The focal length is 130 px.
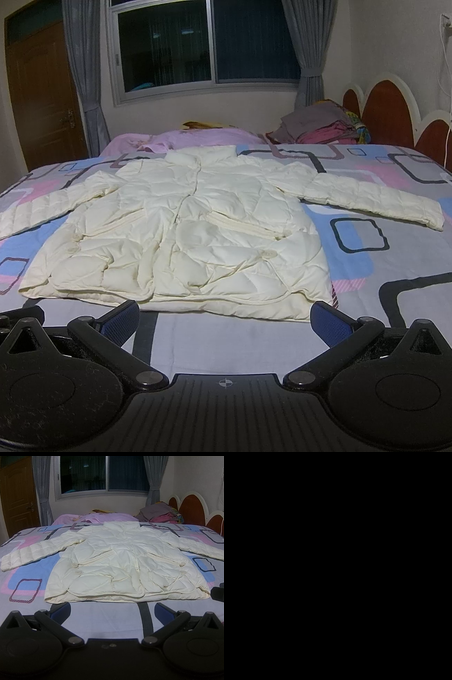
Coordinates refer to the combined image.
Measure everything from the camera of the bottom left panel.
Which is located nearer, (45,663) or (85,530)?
(45,663)

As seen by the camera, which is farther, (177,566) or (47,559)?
(47,559)

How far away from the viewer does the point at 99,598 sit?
12.84 inches

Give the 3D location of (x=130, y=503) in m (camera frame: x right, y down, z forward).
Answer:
(0.329, -1.151, 2.054)

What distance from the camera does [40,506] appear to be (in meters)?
1.73

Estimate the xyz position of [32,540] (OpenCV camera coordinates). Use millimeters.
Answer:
(-483, -169, 661)

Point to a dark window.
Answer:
(102,473)

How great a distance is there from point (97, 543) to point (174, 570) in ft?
1.14

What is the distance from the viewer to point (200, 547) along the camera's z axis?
582mm

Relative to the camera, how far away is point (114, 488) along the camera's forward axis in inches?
75.84

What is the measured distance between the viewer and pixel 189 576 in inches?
14.60

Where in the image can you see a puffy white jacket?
(125, 564)

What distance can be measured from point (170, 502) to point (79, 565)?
223.6 centimetres

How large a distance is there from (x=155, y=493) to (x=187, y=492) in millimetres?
628

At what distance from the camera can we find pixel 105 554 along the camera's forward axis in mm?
474

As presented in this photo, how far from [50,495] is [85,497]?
0.62m

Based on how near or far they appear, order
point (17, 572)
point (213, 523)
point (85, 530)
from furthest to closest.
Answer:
point (213, 523) > point (85, 530) > point (17, 572)

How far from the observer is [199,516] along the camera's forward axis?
1.32 m

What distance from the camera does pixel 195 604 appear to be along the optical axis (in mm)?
309

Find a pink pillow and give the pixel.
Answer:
(99,517)

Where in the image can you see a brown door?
[20,495]

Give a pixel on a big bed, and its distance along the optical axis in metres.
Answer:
(99, 621), 0.281 metres
